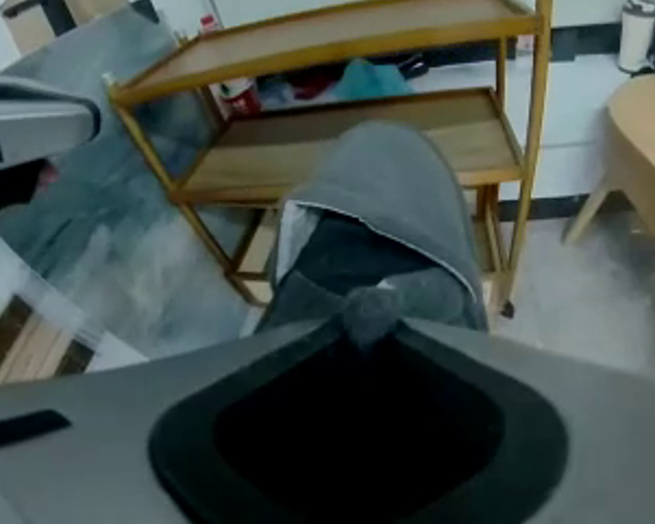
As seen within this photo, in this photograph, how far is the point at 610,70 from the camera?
58.0 centimetres

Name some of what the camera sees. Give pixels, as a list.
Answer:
- slipper [375,192]

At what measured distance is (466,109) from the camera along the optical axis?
22.07 inches

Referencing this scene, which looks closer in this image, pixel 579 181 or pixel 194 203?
pixel 194 203

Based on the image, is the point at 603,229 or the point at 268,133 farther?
the point at 603,229

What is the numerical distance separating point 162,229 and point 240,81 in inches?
16.03

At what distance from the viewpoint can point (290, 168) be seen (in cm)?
60.6

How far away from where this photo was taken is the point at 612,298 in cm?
68.2

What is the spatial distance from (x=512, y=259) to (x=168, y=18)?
3.017 ft

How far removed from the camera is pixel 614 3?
0.463 meters

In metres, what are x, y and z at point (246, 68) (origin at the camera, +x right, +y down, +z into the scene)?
(-0.111, -0.241, 0.367)

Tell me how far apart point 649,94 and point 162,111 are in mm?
1035

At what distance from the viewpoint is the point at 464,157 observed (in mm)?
481

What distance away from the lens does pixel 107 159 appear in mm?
523

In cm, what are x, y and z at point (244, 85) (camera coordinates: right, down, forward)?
(-22.4, -43.5, 74.3)

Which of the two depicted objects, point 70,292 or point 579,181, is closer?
point 70,292

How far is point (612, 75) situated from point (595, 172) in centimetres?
27.3

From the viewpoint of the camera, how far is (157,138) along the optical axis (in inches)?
24.24
